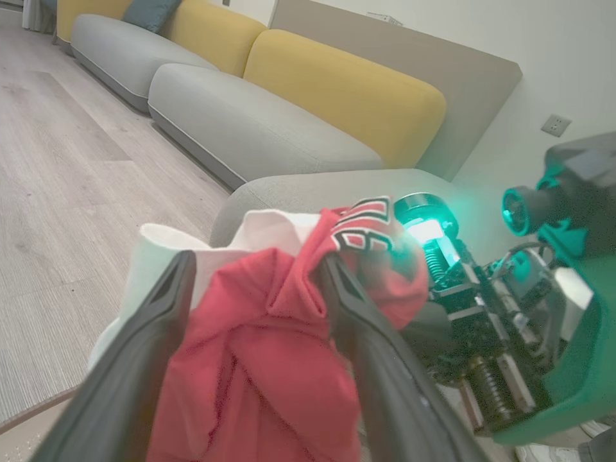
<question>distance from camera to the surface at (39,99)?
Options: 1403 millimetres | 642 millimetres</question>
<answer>1403 millimetres</answer>
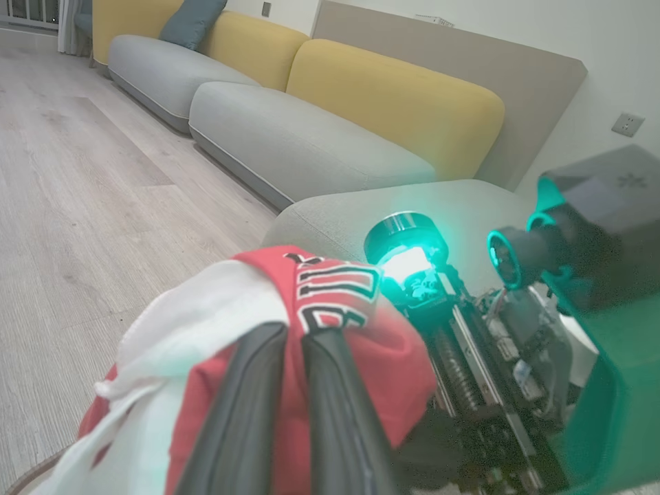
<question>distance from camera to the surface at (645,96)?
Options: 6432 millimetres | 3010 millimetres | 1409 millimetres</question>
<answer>1409 millimetres</answer>
